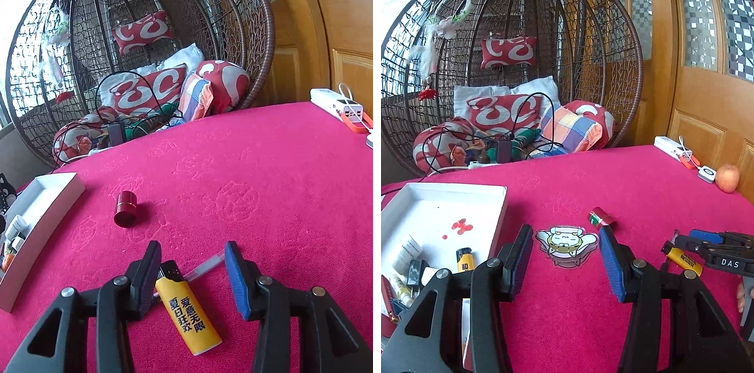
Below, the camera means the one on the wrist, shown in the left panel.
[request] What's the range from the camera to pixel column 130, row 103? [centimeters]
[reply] 76.3cm
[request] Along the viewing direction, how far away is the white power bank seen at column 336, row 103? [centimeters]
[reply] 26.7cm
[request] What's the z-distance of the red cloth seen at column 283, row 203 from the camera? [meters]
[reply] 0.177m
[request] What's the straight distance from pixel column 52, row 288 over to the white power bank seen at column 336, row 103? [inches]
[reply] 23.6in
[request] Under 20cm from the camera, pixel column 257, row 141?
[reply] no
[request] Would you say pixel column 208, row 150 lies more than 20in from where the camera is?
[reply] no
